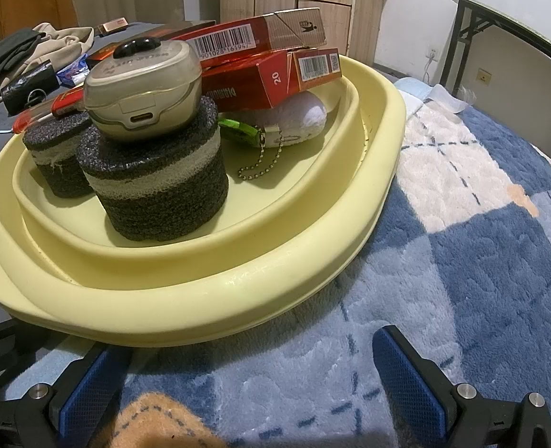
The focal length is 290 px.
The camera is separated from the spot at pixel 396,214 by 14.7 cm.
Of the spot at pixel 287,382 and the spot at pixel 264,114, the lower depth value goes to the spot at pixel 287,382.
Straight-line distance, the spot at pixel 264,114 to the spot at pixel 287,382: 13.2 cm.
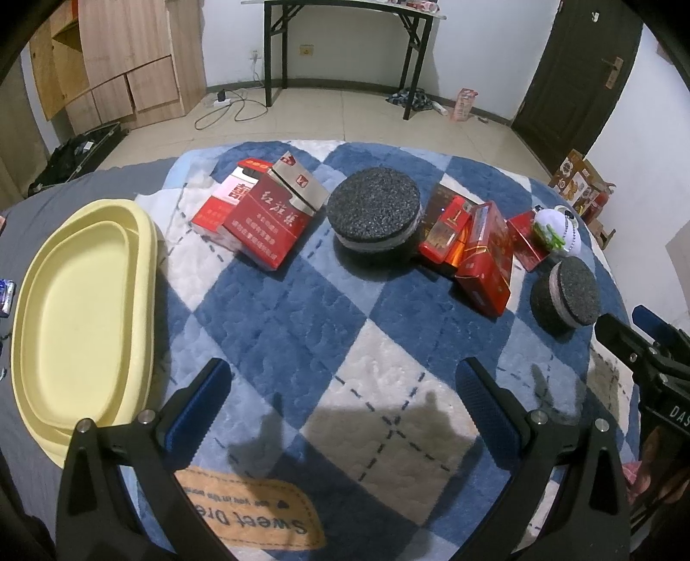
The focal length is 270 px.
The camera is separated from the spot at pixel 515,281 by 22.5 cm.
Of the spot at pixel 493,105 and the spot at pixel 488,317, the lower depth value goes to the spot at pixel 488,317.
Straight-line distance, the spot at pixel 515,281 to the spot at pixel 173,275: 33.1 cm.
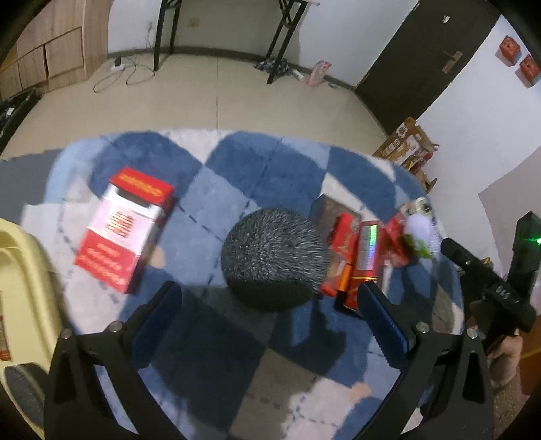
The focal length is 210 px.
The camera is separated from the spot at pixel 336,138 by 124.4 cm.
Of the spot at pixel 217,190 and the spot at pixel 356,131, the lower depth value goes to the spot at pixel 217,190.
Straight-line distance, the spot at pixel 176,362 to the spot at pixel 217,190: 16.0 cm.
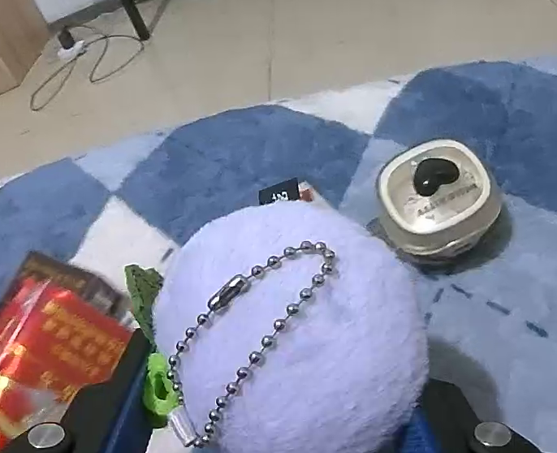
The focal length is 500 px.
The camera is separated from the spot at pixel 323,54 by 130.6 cm.
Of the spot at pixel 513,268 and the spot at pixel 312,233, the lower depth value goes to the spot at pixel 312,233.
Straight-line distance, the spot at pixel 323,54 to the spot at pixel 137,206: 110.5 cm.
